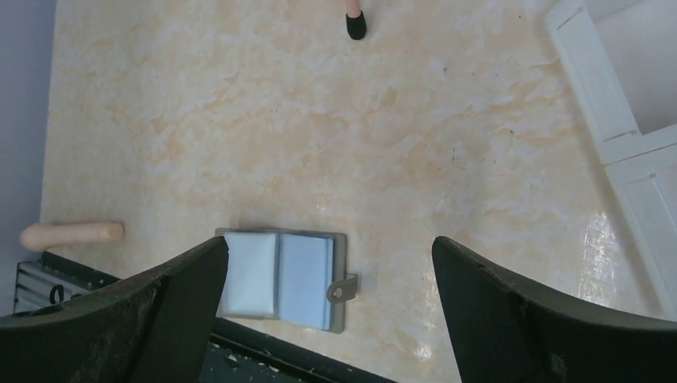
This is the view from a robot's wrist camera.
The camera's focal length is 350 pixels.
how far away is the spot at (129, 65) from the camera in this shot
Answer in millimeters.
about 535 millimeters
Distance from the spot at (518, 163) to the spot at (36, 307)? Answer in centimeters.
about 82.8 centimeters
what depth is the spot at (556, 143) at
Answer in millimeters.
about 279 millimeters
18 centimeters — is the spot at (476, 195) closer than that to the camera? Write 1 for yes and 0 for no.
0
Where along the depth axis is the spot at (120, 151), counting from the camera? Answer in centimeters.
about 54.1 centimeters
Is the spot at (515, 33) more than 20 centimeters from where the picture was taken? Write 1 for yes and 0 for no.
1
